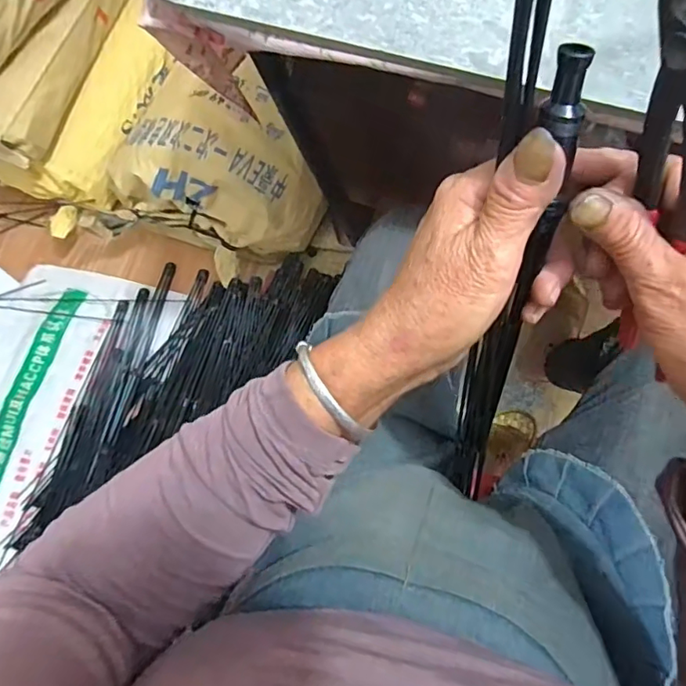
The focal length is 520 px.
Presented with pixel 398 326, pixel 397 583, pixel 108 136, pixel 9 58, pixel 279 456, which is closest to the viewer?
pixel 398 326

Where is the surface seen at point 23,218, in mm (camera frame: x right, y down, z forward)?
(-698, -294, 1279)

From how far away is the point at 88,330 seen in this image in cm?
121.8

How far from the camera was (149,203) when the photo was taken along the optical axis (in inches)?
40.17

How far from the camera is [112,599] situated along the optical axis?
269mm

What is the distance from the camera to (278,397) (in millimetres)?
253

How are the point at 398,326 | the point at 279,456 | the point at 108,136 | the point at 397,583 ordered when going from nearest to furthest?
1. the point at 398,326
2. the point at 279,456
3. the point at 397,583
4. the point at 108,136

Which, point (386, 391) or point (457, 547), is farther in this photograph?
point (457, 547)

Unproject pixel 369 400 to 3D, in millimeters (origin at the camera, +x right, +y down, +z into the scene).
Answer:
(14, 25, 248)

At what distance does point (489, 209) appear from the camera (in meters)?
0.200

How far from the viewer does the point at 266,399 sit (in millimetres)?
255

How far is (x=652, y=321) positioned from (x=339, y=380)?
13.6 centimetres

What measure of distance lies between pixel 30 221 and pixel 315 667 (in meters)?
1.304

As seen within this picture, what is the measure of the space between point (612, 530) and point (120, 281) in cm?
109.1

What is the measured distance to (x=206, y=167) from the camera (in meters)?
0.930

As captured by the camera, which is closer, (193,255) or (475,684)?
(475,684)

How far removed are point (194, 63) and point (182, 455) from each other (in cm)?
35.0

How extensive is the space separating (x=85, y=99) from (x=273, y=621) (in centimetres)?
114.9

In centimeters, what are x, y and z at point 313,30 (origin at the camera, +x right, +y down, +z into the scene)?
(-1.9, -21.5, 34.0)

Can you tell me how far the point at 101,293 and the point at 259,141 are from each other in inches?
20.04

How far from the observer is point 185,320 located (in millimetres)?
1128

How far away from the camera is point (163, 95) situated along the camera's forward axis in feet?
3.461

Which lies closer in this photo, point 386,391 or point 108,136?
point 386,391
